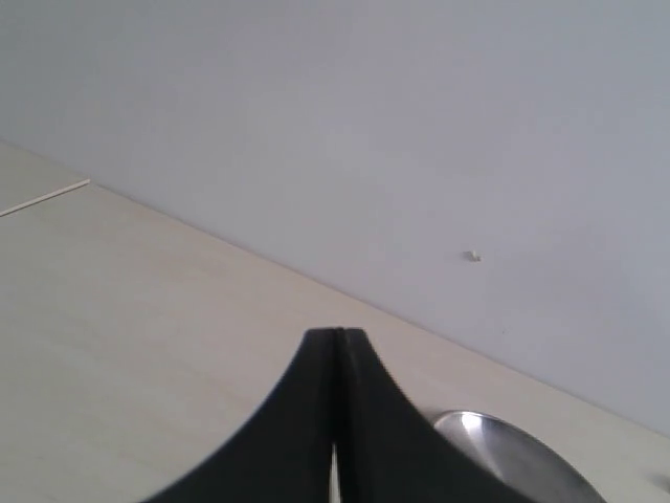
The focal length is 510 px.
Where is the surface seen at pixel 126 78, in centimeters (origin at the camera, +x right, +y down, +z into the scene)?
(-26.1, -19.0, 65.6)

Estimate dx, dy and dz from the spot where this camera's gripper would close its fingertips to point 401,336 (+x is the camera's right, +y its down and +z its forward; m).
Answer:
(0.089, 0.113, 0.566)

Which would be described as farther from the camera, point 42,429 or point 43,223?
point 43,223

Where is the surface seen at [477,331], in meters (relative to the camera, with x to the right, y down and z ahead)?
(0.205, 0.146, 0.731)

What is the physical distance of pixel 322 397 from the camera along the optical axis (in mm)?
85

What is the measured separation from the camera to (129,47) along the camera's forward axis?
0.642m

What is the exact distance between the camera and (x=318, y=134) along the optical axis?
0.656 m

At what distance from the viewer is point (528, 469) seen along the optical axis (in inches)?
20.40

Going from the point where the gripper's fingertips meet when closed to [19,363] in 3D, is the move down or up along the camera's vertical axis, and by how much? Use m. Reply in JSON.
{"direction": "down", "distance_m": 0.069}

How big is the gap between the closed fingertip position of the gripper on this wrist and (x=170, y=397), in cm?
34.3

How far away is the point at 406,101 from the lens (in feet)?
2.064

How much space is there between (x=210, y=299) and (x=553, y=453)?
0.397 meters

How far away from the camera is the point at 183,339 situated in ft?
1.615

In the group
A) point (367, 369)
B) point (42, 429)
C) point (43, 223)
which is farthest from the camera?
point (43, 223)

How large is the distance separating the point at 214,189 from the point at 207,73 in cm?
14.9

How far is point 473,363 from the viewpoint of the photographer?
705 mm

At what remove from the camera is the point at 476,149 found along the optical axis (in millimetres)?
641

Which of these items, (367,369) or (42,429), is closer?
(367,369)

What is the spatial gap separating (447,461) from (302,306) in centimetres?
58.7

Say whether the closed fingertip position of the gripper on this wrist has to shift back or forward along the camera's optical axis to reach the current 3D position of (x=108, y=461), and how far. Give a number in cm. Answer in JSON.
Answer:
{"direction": "forward", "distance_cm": 22.5}

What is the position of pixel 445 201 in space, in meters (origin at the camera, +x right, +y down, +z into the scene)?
(0.146, -0.034, 0.669)

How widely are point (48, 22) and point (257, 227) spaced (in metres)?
0.359

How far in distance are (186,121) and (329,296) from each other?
0.978 ft

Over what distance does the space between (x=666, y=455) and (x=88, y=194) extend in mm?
839

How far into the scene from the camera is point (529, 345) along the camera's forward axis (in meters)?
0.729

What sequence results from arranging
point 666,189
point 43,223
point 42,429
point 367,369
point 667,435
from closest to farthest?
point 367,369 → point 42,429 → point 43,223 → point 666,189 → point 667,435
